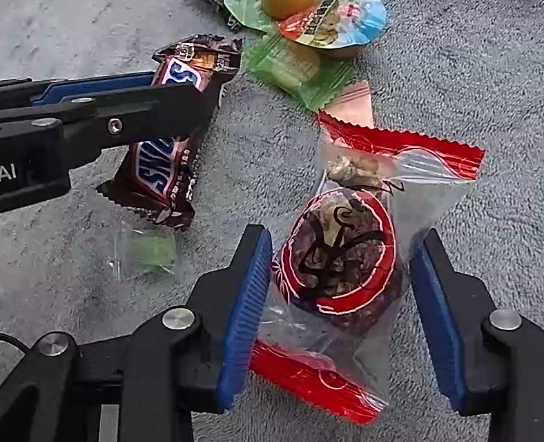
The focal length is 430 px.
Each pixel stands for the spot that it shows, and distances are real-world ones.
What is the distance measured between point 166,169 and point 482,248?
0.119 m

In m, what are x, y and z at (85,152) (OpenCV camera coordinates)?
(-0.054, -0.017, 0.112)

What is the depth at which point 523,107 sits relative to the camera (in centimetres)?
13.2

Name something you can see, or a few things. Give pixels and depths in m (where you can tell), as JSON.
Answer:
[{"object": "small green candy", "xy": [150, 249], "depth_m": 0.168}, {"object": "clear bag", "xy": [340, 253]}]

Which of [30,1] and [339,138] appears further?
[30,1]

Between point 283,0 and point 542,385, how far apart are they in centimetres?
17.5

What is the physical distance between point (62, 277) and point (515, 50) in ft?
0.761

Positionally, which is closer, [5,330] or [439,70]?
[439,70]

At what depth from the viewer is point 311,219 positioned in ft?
0.366

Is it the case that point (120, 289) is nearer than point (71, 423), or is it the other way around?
point (71, 423)

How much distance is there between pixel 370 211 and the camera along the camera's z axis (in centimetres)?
10.4

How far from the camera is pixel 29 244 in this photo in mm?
214

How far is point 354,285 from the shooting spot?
0.329ft

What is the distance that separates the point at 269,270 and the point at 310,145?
6.2cm

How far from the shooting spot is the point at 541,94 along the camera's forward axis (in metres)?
0.130

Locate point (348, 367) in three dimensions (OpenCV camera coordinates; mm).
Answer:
(20, 42, 114)

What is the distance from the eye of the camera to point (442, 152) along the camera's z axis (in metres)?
0.107

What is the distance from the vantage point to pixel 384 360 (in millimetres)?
122
